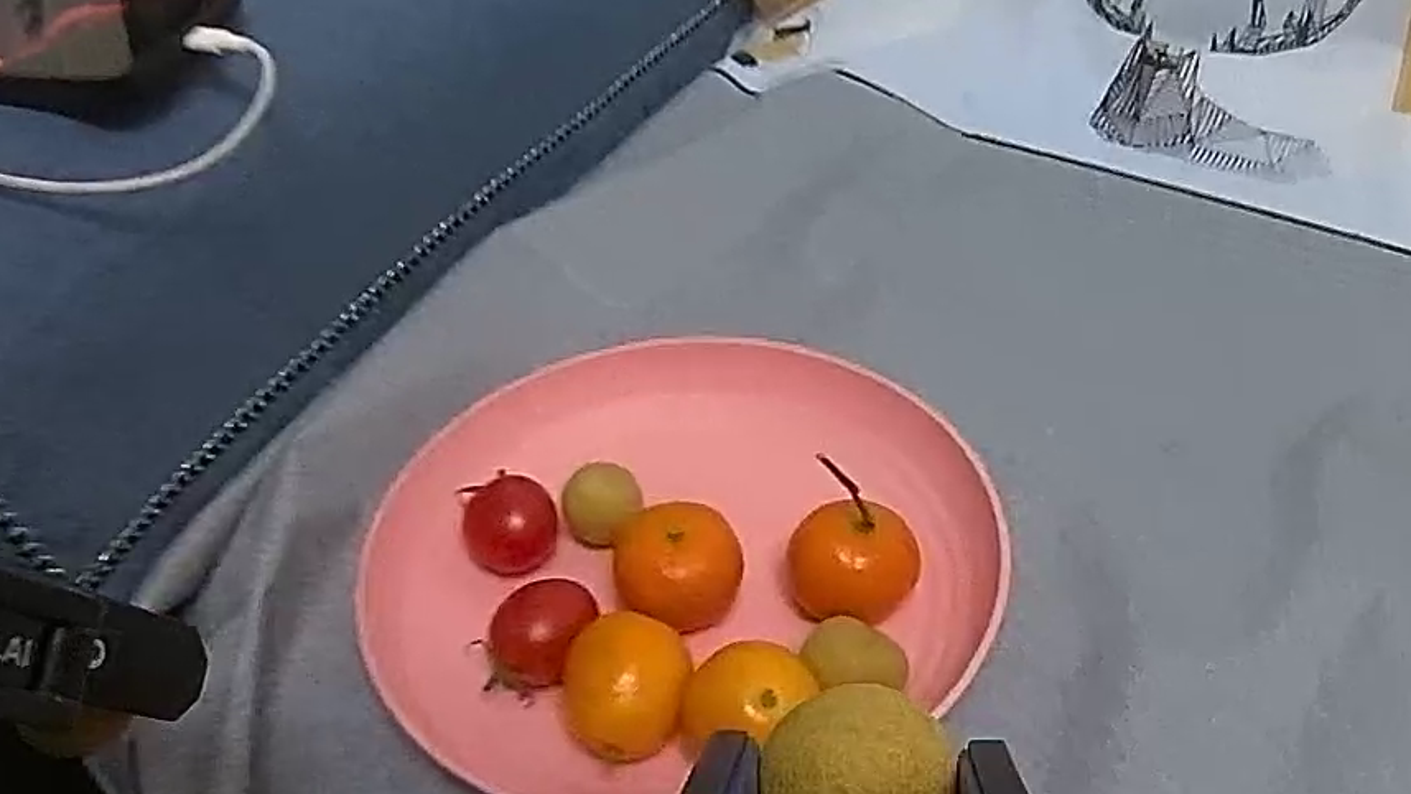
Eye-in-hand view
[request] Sweeping your eyes across from the left edge, would the black phone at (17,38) be seen before or after the midpoint?
[reply] Before.
[request] If rows were numbered upward starting from the bottom edge, which of the orange at (629,664) or the black phone would be in a lower-numbered row?
[reply] The orange.
[request] If you rotated the image a half turn, which side of the black phone would the orange at (629,664) be on, left or right?
[reply] Left.
[request] A scanner reads this picture one horizontal line at a time, beginning with the bottom line. Which of the orange at (629,664) or the black phone does it reach first?
[reply] The orange.
